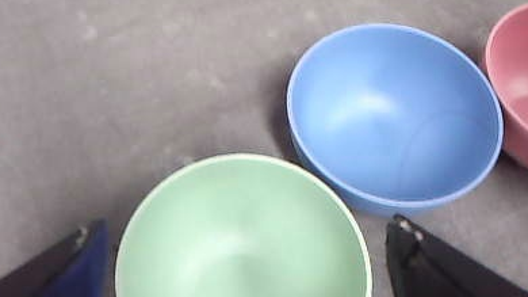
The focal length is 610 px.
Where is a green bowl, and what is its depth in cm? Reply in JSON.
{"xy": [243, 271], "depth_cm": 42.9}
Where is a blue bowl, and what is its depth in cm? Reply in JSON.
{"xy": [396, 120], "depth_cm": 49.5}
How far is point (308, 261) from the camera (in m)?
0.413
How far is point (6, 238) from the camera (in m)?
0.444
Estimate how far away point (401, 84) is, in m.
0.494
